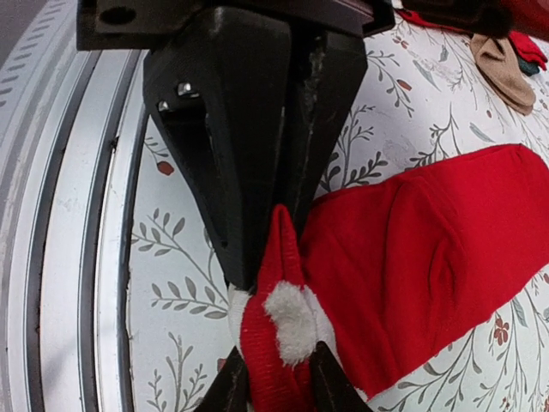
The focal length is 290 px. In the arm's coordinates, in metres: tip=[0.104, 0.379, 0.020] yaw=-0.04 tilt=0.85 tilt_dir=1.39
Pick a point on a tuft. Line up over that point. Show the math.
Tuft: pixel (290, 322)
Where the gripper would land: (279, 353)
Gap right in the image ≈ 0.000 m
Gap up in the image ≈ 0.012 m
Image right, in the arm's axes = (cos(yaw), sin(yaw)) = (cos(-0.04), sin(-0.04)) = (0.999, -0.040)
Image up, in the arm's axes = (-sin(yaw), cos(yaw)) = (0.040, 0.999)
Move = gap right × image right + gap up × image up = 0.000 × (0.999, -0.040) + 0.012 × (0.040, 0.999) = (0.000, 0.012) m
Target = tip + move = (0.104, 0.379) + (0.000, 0.012) = (0.104, 0.391) m
Distance to move = √(0.000² + 0.012²) = 0.012 m
Already lined up (within 0.02 m)? 0.012 < 0.02, so yes
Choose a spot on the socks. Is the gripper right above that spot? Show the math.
Socks: pixel (430, 257)
Where the gripper would land: (279, 353)
Gap right in the image ≈ 0.069 m
Gap up in the image ≈ 0.034 m
Image right, in the arm's axes = (cos(yaw), sin(yaw)) = (cos(-0.04), sin(-0.04)) = (0.999, -0.040)
Image up, in the arm's axes = (-sin(yaw), cos(yaw)) = (0.040, 0.999)
Move = gap right × image right + gap up × image up = 0.069 × (0.999, -0.040) + 0.034 × (0.040, 0.999) = (0.070, 0.031) m
Target = tip + move = (0.104, 0.379) + (0.070, 0.031) = (0.174, 0.410) m
Distance to move = √(0.070² + 0.031²) = 0.077 m
Lined up (within 0.02 m)? 0.077 ≥ 0.02, so no
